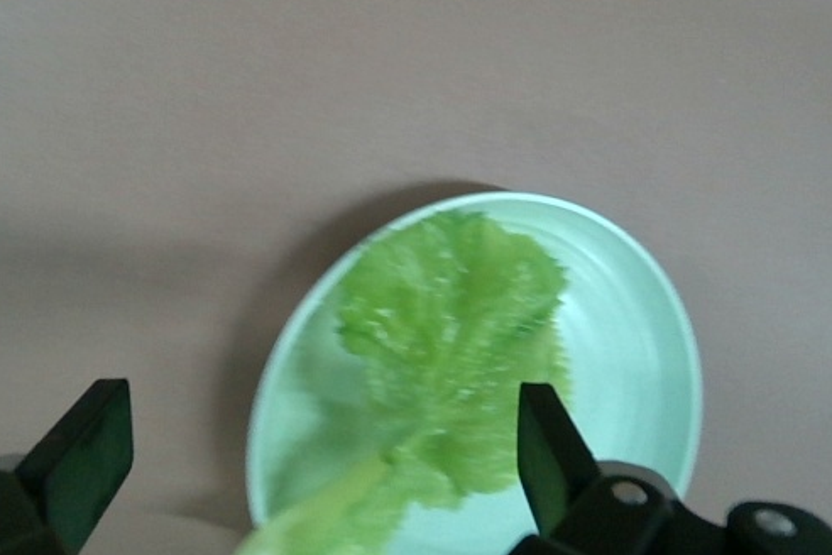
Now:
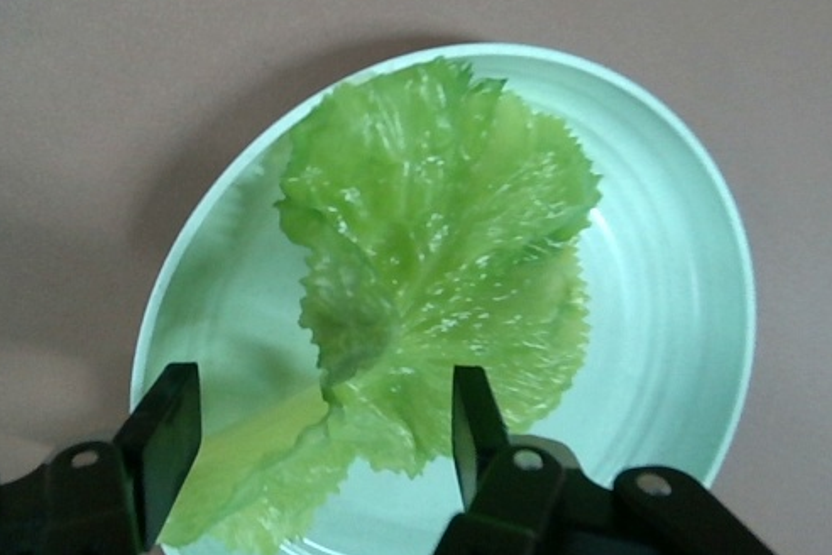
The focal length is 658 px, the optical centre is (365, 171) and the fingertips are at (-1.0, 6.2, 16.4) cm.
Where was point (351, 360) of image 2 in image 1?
[398, 430]
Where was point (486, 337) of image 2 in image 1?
[495, 399]
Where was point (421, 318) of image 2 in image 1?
[446, 392]
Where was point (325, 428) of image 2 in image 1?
[386, 482]
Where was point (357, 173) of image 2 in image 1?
[389, 298]
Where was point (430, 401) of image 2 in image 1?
[459, 452]
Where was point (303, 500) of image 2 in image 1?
[376, 537]
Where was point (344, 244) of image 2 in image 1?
[385, 353]
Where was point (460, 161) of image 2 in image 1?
[460, 275]
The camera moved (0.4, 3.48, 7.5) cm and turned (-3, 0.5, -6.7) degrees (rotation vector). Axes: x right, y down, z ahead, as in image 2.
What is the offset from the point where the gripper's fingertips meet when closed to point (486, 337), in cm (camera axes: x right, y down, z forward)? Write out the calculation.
Same point in image 1: (495, 399)
Lens distortion: small
Corrected for the turn = (495, 399) rotated by (3, -0.5, 6.7) degrees = (462, 374)
Shift in y = 374 - 337 = 37 px
Pixels from centre = 374 - 171 = 203 px
Depth = (focal length · move down - pixels from centre · move ahead) / shift = (658 · 3.48 - 203 · 7.5) / 37 = (2289.84 - 1522.5) / 37 = 767.34 / 37 = 20.7 cm
Right of the camera = (x - centre x) · depth / focal length = (486 - 365) · 20.7 / 658 = 3.8 cm
Down from the camera = (y - centre y) · depth / focal length = (337 - 171) · 20.7 / 658 = 5.2 cm
Offset = (right, down, depth) - fingertips = (3.8, 5.2, 20.7) - (-1.0, 6.2, 16.4) = (4.8, -1.0, 4.3) cm
Is that point where the fingertips would close? no
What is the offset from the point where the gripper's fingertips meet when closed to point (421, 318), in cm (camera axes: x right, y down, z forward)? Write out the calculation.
Same point in image 1: (446, 392)
Lens distortion: small
Corrected for the turn = (446, 392) rotated by (3, -0.5, 6.7) degrees = (415, 362)
Shift in y = 362 - 318 = 44 px
Pixels from centre = 362 - 171 = 191 px
Depth = (focal length · move down - pixels from centre · move ahead) / shift = (658 · 3.48 - 191 · 7.5) / 44 = (2289.84 - 1432.5) / 44 = 857.34 / 44 = 19.5 cm
Right of the camera = (x - centre x) · depth / focal length = (421 - 365) · 19.5 / 658 = 1.7 cm
Down from the camera = (y - centre y) · depth / focal length = (318 - 171) · 19.5 / 658 = 4.4 cm
Offset = (right, down, depth) - fingertips = (1.7, 4.4, 19.5) - (-1.0, 6.2, 16.4) = (2.7, -1.8, 3.1) cm
Is that point where the fingertips would close? no
